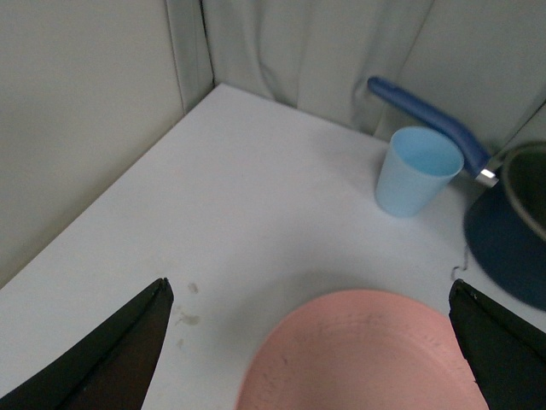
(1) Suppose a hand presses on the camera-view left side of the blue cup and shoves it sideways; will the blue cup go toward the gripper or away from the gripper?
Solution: Away from the gripper
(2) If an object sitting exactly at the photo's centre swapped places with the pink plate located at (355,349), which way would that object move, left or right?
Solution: Right
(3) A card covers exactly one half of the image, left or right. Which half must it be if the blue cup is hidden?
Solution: Right
